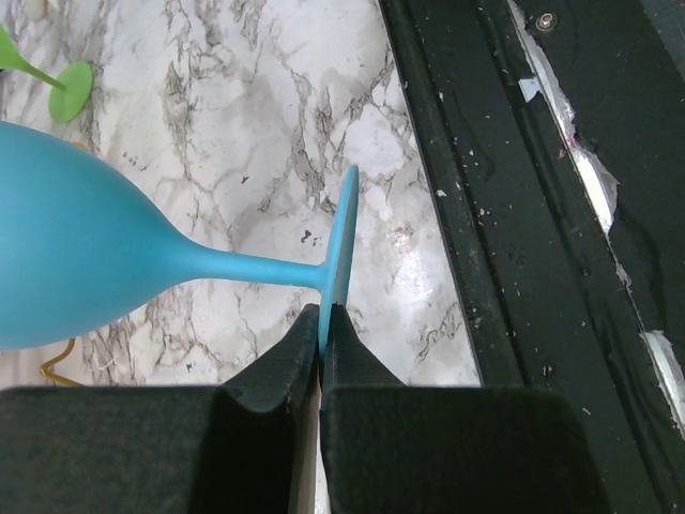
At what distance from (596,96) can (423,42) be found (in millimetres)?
123

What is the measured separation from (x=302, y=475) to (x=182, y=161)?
1.172ft

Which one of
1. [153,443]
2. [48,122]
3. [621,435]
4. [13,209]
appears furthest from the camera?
[48,122]

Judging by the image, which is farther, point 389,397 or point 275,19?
point 275,19

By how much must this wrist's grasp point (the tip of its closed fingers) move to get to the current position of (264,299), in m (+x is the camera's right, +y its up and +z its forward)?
(-0.053, -0.008, 0.158)

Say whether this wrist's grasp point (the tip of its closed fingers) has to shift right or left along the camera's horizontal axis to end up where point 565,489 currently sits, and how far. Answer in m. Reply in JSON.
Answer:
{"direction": "right", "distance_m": 0.022}

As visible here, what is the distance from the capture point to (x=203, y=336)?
0.324 metres

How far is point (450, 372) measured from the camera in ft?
0.805

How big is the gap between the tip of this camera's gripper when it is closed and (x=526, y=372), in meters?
0.140

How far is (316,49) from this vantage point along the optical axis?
335 millimetres

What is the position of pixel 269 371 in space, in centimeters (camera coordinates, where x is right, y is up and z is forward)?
(-1.6, -2.3, 8.7)

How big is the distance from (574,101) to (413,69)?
0.109 meters

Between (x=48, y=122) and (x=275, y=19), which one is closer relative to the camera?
(x=275, y=19)

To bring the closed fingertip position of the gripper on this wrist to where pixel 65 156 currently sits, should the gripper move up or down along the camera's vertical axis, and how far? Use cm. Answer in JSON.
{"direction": "up", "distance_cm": 5.3}

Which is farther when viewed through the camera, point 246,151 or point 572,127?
point 246,151

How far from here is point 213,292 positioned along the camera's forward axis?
329mm

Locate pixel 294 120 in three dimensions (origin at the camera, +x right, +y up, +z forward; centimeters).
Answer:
(-4.0, 11.2, 33.0)

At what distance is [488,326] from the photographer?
0.243m

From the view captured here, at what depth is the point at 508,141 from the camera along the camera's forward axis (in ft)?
0.847

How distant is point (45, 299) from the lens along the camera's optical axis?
0.122 m

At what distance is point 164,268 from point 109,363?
0.919 ft

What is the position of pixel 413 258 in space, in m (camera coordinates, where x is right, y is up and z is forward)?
(0.043, 0.002, 0.268)

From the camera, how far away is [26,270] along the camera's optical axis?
11.7 centimetres

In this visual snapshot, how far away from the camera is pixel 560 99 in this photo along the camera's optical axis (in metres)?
0.248

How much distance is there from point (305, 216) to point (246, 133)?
99mm

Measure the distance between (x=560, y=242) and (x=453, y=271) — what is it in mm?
62

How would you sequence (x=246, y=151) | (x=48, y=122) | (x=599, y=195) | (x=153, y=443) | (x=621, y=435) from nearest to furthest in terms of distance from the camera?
1. (x=153, y=443)
2. (x=621, y=435)
3. (x=599, y=195)
4. (x=246, y=151)
5. (x=48, y=122)
